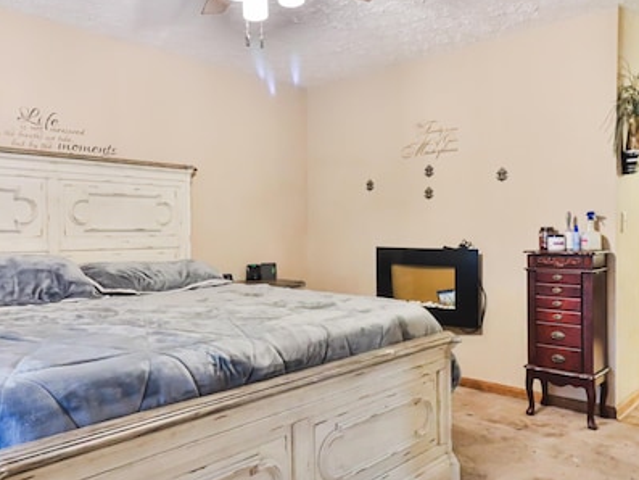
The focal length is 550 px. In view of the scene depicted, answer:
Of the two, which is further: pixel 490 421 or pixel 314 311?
pixel 490 421

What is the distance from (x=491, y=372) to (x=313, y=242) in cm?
199

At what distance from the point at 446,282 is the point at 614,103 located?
1589mm

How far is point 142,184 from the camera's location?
374 centimetres

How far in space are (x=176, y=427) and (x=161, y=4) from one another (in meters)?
2.65

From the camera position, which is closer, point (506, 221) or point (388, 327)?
point (388, 327)

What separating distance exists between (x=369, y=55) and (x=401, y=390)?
9.31ft

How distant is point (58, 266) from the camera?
2.83 m

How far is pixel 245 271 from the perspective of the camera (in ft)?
15.1

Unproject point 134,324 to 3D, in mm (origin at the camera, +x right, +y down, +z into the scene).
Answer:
(-683, 313, 2010)

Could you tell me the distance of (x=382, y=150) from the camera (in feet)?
15.1

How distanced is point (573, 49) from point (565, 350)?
1865 millimetres

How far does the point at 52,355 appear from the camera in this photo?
1415 mm

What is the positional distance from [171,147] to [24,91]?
1044 millimetres

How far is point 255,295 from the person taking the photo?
9.46 feet

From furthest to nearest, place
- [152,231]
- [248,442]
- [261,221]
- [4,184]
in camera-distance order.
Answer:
[261,221], [152,231], [4,184], [248,442]

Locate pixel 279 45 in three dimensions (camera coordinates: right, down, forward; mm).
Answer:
(-288, -1364, 3986)

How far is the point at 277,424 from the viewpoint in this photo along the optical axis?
168cm

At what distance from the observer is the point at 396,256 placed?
4467 mm

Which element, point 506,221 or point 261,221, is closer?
point 506,221

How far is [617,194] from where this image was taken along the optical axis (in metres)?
3.39

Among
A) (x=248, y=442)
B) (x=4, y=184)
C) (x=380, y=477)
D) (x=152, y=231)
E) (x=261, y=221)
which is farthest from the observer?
(x=261, y=221)

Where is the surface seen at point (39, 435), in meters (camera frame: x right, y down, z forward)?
(-0.62, 0.43, 1.18)
